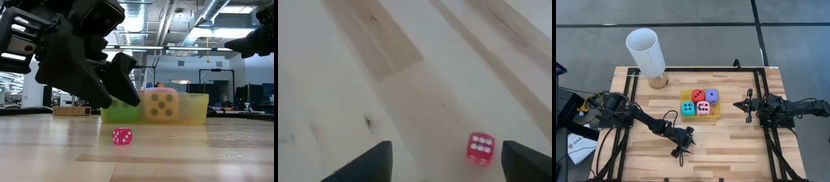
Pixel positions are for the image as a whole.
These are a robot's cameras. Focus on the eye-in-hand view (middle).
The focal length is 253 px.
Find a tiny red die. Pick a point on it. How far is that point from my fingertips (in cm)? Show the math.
Where the fingertips would meet: pixel (451, 150), depth ≈ 11.0 cm
Tiny red die: pixel (480, 149), depth ≈ 13.8 cm
Ahead = object depth − fingertip depth = 13.8 − 11.0 = 2.8 cm
Right of the fingertips ≈ 1.8 cm
Down from the fingertips ≈ 0.4 cm
Straight-line distance = √(ahead² + right² + down²) = √(2.8² + 1.8² + 0.4²) = 3.4 cm
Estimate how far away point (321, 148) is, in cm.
15.3
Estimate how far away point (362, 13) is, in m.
0.211
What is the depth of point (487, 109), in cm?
16.1
